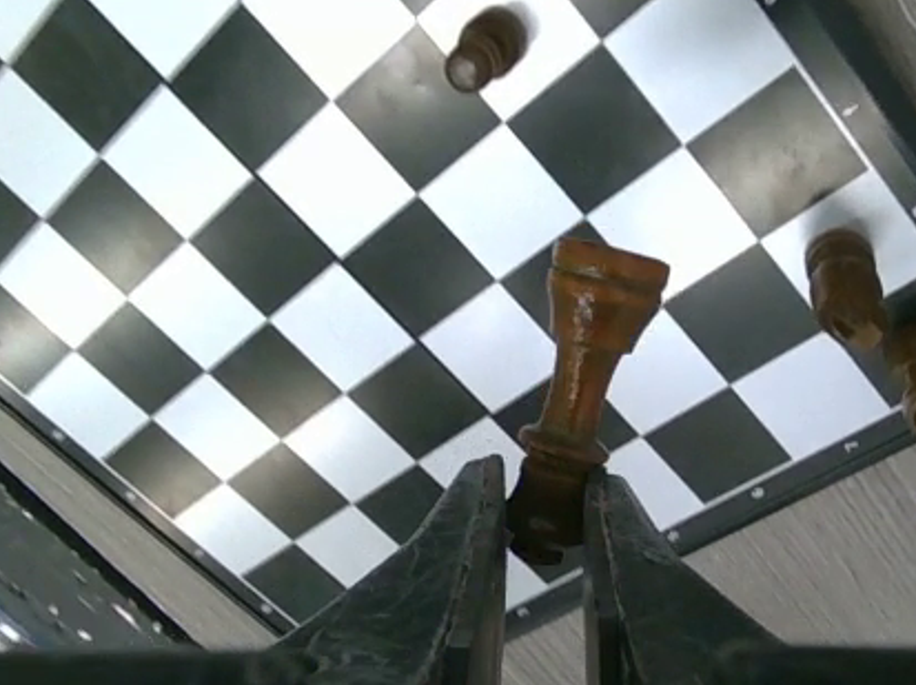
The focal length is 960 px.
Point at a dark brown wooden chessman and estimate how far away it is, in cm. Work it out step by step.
Location: (608, 282)
Endpoints: (530, 564), (614, 249)
Size in the image = √((614 − 530)² + (564 − 249)²) = 326 px
Physical size ≈ 4.8 cm
Distance from the camera = focal length × physical size / size in the image = 960 × 4.8 / 326 = 14.1 cm
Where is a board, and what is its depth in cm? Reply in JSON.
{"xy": [112, 131], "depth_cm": 25.8}
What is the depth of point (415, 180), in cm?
25.1
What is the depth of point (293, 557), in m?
0.337
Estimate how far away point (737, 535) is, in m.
0.320
